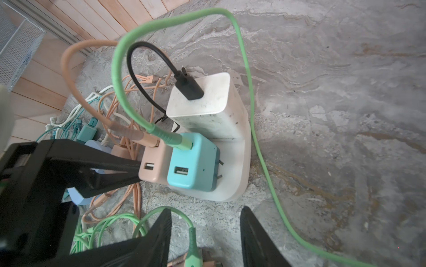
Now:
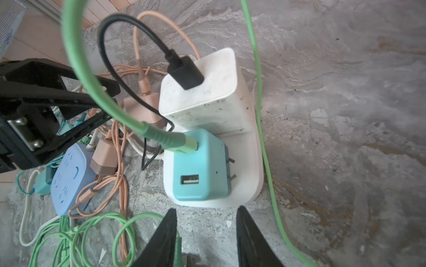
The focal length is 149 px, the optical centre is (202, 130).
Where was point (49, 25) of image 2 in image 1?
[63, 47]
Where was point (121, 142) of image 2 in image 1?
[135, 146]
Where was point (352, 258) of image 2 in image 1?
[358, 235]
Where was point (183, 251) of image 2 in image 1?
[198, 245]
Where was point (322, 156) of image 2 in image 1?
[323, 146]
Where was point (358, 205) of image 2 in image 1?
[359, 186]
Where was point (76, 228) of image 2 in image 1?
[90, 229]
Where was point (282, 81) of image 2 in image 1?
[282, 84]
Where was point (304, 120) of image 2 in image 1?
[304, 116]
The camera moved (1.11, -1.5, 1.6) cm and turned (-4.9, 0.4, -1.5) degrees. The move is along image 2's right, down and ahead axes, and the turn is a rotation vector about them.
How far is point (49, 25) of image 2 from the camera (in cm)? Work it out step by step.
In image 1: (63, 47)
Lens distortion: small, but non-square pixels can throw off triangulation
Estimated depth ≈ 56.6 cm
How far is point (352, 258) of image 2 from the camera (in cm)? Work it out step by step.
In image 1: (358, 235)
Lens distortion: small, but non-square pixels can throw off triangulation
Estimated depth ≈ 10.0 cm
